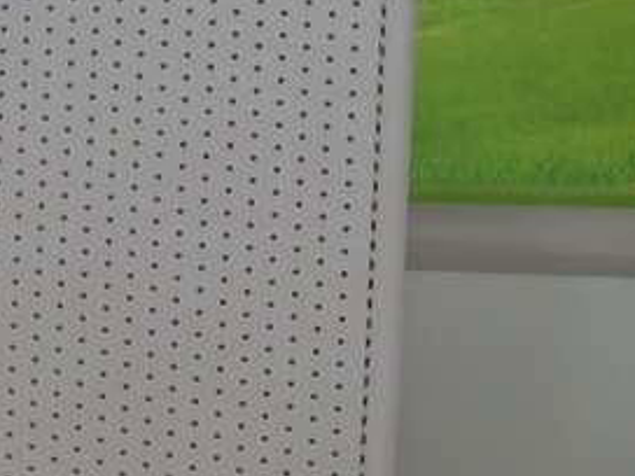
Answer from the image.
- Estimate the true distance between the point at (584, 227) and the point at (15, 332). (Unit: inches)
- 29.4in.
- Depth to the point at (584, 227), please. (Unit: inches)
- 45.4in.
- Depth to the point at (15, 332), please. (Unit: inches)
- 25.5in.
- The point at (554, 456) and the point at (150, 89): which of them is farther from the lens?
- The point at (554, 456).
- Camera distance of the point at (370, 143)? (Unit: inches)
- 25.9in.
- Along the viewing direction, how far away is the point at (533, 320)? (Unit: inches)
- 45.2in.
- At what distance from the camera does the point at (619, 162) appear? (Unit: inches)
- 45.5in.
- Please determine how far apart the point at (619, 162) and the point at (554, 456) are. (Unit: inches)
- 14.5in.
